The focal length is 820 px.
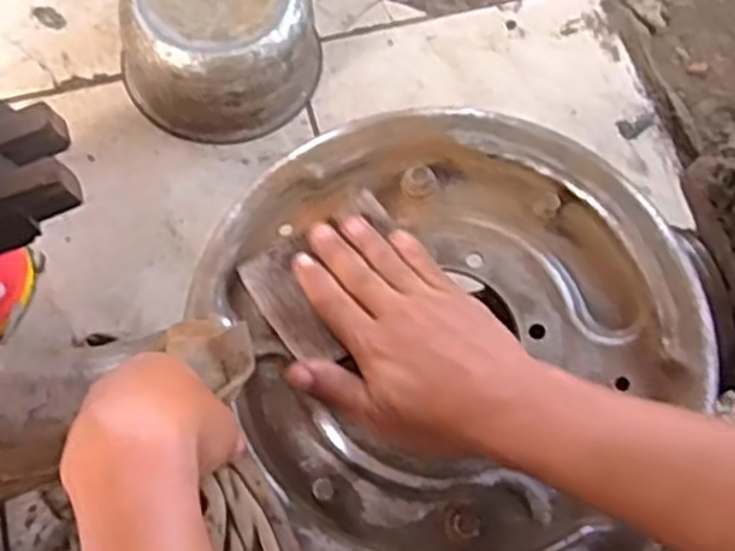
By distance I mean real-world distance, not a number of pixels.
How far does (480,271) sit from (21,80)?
0.677 m

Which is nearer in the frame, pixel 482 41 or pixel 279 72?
pixel 279 72

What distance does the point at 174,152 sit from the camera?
36.22 inches

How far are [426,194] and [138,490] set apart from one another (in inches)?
10.64

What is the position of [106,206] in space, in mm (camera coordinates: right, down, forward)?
(-288, -77, 887)

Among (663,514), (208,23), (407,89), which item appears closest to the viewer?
(663,514)

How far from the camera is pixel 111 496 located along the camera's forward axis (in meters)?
0.321

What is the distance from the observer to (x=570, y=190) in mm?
513

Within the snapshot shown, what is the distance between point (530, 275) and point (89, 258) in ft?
1.791

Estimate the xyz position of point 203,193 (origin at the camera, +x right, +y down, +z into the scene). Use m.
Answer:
(-0.184, -0.092, 0.906)

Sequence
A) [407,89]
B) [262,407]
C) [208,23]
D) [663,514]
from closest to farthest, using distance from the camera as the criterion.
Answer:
[663,514] → [262,407] → [208,23] → [407,89]

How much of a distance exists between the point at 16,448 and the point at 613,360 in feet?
1.159

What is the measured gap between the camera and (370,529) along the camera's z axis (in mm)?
460

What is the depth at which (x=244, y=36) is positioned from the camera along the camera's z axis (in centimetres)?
83.9

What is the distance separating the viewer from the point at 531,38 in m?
1.013

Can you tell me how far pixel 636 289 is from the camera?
19.63 inches

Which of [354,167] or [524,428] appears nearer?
[524,428]

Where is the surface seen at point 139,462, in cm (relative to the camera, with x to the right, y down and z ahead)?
(-9.2, 7.6, 32.6)

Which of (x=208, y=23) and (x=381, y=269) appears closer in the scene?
(x=381, y=269)

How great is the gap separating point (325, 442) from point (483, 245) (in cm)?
15.3

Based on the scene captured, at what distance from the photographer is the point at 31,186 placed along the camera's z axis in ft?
2.124

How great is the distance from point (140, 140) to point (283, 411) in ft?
1.760

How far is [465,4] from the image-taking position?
102.5 centimetres
